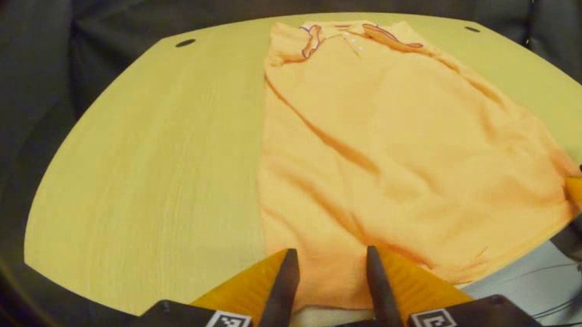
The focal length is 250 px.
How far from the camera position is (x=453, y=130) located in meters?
0.22

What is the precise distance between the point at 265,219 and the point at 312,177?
5.5 centimetres

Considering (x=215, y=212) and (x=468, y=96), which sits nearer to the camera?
(x=215, y=212)

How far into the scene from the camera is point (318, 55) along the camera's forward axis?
376mm

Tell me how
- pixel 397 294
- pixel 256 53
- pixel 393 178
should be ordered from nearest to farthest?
pixel 397 294
pixel 393 178
pixel 256 53

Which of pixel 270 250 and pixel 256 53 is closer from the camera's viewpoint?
pixel 270 250

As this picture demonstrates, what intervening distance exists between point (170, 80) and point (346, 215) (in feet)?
1.34

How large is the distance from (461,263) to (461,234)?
0.091 ft

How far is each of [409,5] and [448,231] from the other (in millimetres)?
861

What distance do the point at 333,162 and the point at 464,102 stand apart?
0.673 feet

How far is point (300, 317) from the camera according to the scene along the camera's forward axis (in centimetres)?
13.3

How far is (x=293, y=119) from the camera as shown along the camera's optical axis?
0.26 metres

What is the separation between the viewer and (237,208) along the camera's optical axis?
0.651 feet

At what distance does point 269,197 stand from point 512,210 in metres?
0.21

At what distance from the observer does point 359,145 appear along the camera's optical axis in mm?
220

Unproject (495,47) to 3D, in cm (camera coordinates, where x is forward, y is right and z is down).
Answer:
(41.5, 53.4, -34.7)

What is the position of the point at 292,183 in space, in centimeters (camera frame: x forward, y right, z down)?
(20.4, 0.1, 1.9)

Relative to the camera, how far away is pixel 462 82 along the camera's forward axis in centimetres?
28.0

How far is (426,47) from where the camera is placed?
357 millimetres

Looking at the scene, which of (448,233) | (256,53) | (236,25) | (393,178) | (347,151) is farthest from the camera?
(236,25)

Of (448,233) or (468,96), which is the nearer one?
(448,233)

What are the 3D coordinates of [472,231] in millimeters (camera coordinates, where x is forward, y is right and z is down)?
(146, 136, 65)

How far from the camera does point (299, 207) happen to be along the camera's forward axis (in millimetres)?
188
